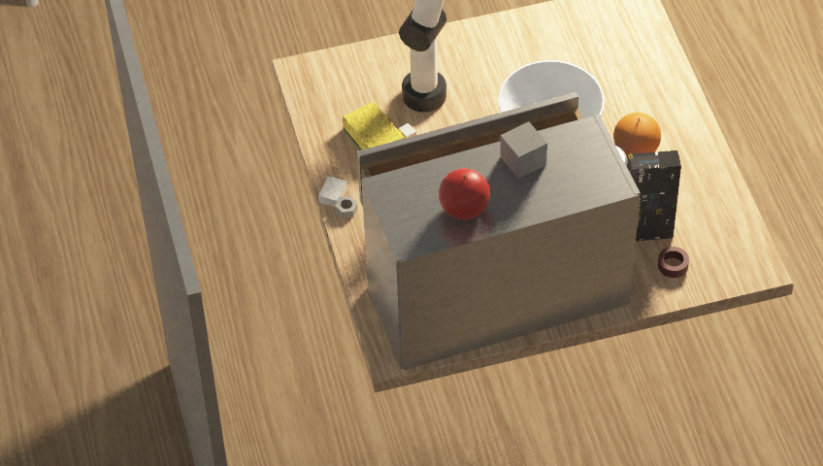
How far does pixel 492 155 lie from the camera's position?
3.535m

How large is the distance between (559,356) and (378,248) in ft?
3.994

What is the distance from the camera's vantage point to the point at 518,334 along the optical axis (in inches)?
144.16

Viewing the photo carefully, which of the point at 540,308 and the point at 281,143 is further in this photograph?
the point at 281,143

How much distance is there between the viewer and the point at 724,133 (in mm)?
5026

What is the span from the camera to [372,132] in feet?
12.772

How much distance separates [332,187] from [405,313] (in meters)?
0.399

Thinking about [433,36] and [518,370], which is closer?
[433,36]

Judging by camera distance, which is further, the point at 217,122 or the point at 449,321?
the point at 217,122

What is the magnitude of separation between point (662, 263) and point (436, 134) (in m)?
0.445

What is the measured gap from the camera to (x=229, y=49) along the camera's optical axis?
5208mm

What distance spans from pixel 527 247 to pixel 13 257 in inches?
66.88

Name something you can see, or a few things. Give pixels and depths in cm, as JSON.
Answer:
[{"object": "nut", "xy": [344, 203], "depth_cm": 383.2}, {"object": "sponge", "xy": [370, 127], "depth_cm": 390.0}]

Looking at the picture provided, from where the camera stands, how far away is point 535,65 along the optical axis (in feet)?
12.900

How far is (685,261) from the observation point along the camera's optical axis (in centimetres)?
372.9

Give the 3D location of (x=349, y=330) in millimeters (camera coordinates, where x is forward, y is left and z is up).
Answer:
(4720, 126, -199)

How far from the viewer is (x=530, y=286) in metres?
3.571

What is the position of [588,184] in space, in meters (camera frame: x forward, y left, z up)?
(3.496, -0.268, 0.073)
